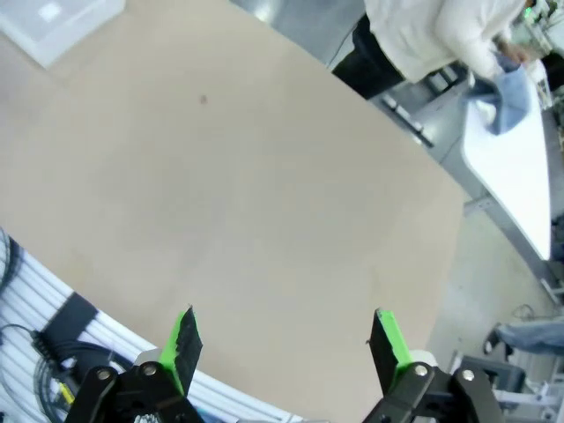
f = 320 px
What's the depth to pixel (252, 172)? Report lengths in inches. Roughly is fine. Don't use digits.
twenty inches

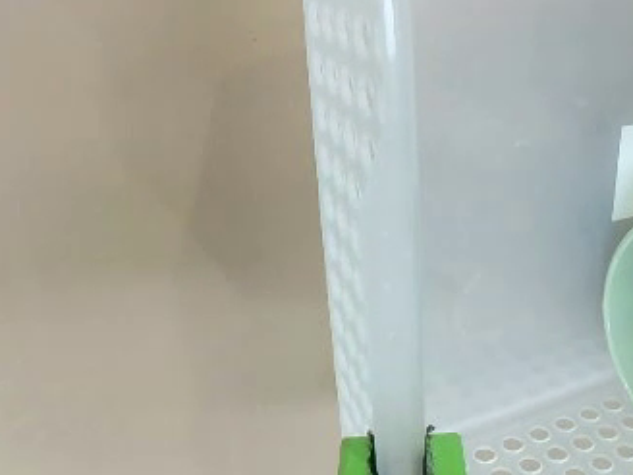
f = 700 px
What's the depth to pixel (539, 195)? Report lengths in inches. Roughly is fine. Don't use digits.
nine inches

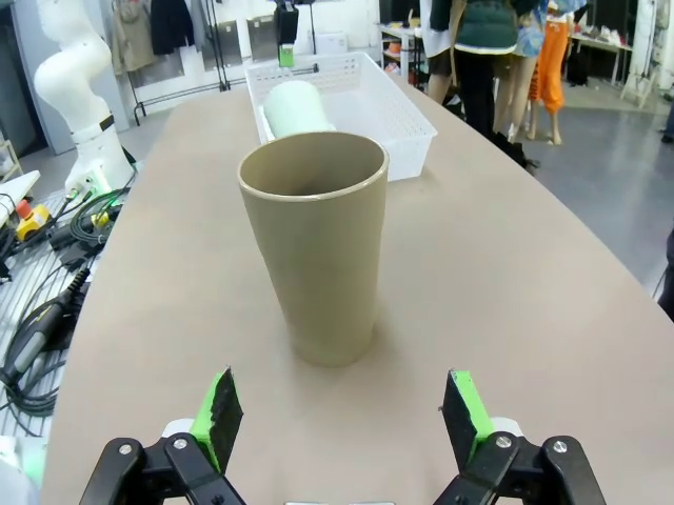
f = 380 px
What's the depth to pixel (212, 302)? Report lengths in inches. Roughly is fine. Don't use digits.
fourteen inches

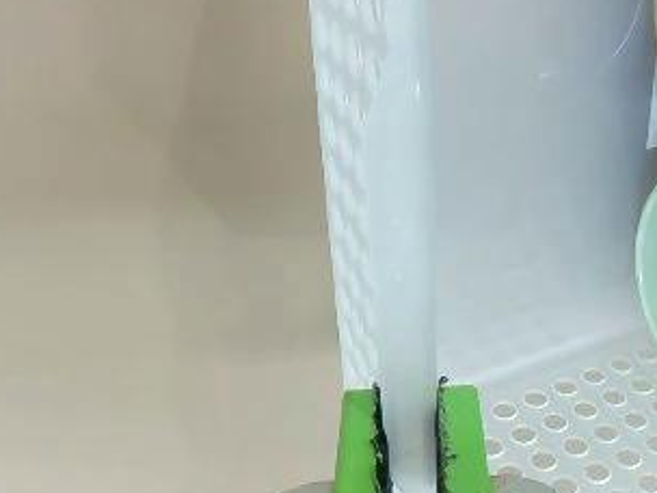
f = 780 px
What's the depth to pixel (556, 122)? Report lengths in inches. Roughly is fine. Don't use digits.
nine inches

